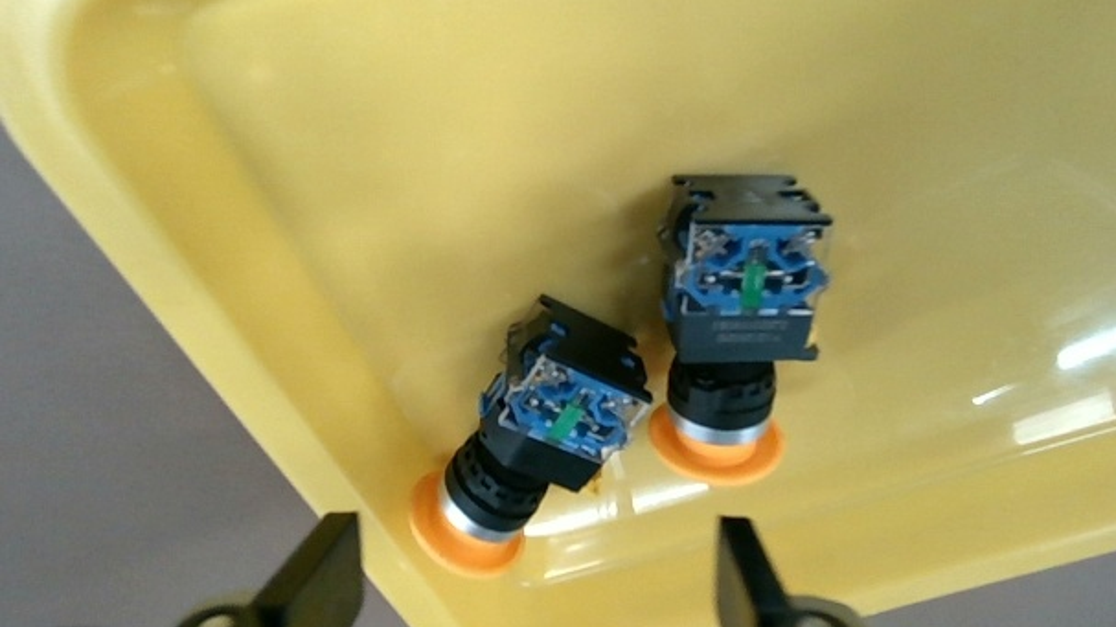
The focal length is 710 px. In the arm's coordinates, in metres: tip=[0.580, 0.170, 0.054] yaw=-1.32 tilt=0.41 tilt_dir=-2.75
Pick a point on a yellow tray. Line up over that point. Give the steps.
Yellow tray: pixel (361, 94)
Where the gripper would land: (544, 454)
Error right in the image ≈ -0.039 m
Error up in the image ≈ 0.090 m
Image right, in the arm's axes = (cos(yaw), sin(yaw)) = (cos(-1.32), sin(-1.32)) = (0.248, -0.969)
Image up, in the arm's axes = (-sin(yaw), cos(yaw)) = (0.969, 0.248)
Move = error right × image right + error up × image up = -0.039 × (0.248, -0.969) + 0.090 × (0.969, 0.248) = (0.078, 0.060) m
New position = tip + move = (0.580, 0.170) + (0.078, 0.060) = (0.658, 0.230) m
Distance to move = √(0.078² + 0.060²) = 0.098 m
Lined up to begin with (within 0.02 m)? 0.098 ≥ 0.02, so no
